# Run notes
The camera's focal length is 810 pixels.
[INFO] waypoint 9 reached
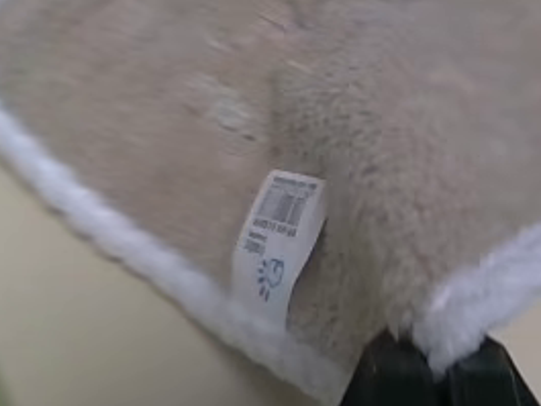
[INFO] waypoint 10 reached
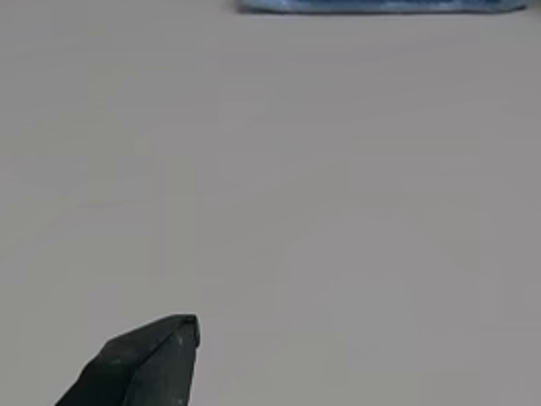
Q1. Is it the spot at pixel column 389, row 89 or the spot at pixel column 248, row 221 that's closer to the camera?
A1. the spot at pixel column 248, row 221

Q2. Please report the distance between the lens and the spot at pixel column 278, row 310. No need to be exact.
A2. 28 cm

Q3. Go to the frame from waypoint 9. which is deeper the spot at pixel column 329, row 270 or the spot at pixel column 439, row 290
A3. the spot at pixel column 329, row 270

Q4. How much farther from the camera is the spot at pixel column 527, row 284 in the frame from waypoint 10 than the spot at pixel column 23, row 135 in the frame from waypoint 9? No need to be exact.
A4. 7 cm

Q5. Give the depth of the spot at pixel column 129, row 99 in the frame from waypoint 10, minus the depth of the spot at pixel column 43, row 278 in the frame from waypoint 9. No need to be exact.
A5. 22 cm

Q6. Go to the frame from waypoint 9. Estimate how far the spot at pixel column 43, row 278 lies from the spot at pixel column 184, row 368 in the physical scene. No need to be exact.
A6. 4 cm

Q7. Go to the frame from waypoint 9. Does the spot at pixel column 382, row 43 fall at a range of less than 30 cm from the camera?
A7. yes

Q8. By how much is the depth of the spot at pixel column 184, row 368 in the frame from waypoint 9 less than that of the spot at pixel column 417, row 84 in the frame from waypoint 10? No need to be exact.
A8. 22 cm

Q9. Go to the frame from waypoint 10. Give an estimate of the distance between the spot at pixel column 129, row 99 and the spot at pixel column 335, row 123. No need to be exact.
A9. 12 cm

